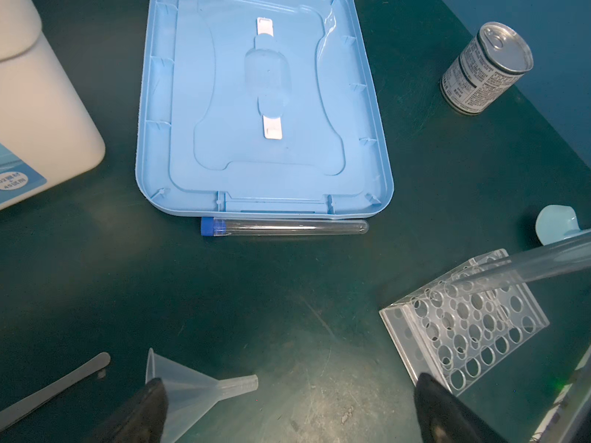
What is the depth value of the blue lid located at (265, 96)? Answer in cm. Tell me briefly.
The depth is 28.3 centimetres.
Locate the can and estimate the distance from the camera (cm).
(487, 69), 31.3 centimetres
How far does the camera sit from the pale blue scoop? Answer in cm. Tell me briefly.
32.0 centimetres, roughly.
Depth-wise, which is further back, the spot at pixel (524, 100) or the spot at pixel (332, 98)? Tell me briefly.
My answer is the spot at pixel (524, 100).
